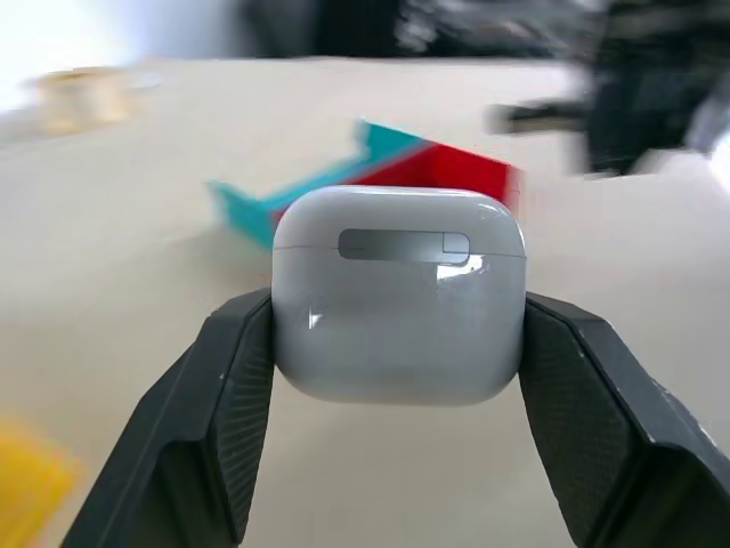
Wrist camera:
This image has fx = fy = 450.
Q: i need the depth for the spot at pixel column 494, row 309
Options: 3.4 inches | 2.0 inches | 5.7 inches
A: 3.4 inches
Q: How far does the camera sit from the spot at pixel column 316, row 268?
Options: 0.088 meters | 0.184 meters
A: 0.088 meters
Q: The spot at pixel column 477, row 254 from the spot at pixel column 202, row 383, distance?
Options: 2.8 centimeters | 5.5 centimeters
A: 5.5 centimeters
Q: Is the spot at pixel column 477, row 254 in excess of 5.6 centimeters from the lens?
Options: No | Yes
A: Yes
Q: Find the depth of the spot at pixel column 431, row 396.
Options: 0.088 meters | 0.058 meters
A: 0.088 meters
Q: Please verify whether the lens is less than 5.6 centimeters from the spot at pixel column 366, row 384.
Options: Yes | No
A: No
